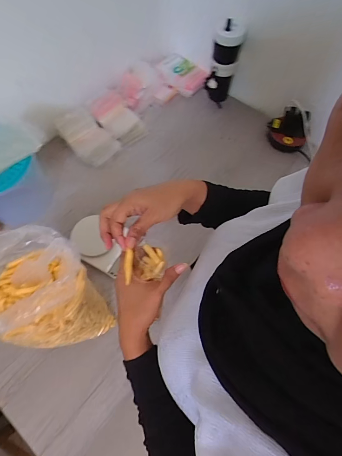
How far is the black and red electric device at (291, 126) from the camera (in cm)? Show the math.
Edge pixels: (289, 106), (289, 153)
Actual size ≈ 14.7 cm
Size in the image = 153 − 106 = 47 px
Focal length ≈ 290 px
Distance from the camera = focal length × actual size / size in the image = 290 × 14.7 / 47 = 90.7 cm
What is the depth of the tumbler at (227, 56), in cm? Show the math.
Edge pixels: (234, 21), (211, 100)
Actual size ≈ 25.8 cm
Size in the image = √((234 − 211)² + (100 − 21)²) = 82 px
Distance from the camera = focal length × actual size / size in the image = 290 × 25.8 / 82 = 91.2 cm
